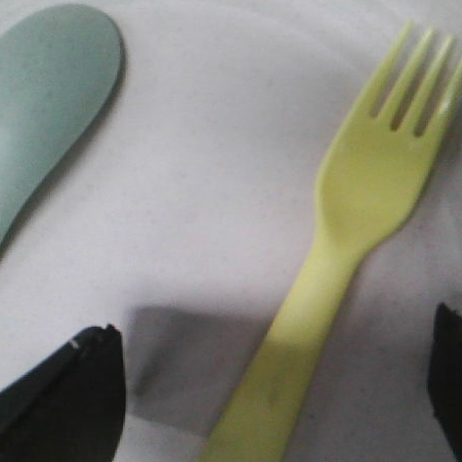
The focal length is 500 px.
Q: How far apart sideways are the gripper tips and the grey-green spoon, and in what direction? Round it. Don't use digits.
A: six centimetres to the left
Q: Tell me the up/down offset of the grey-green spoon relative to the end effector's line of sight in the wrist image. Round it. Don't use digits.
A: six centimetres up
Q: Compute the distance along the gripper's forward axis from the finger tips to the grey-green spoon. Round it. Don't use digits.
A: five centimetres
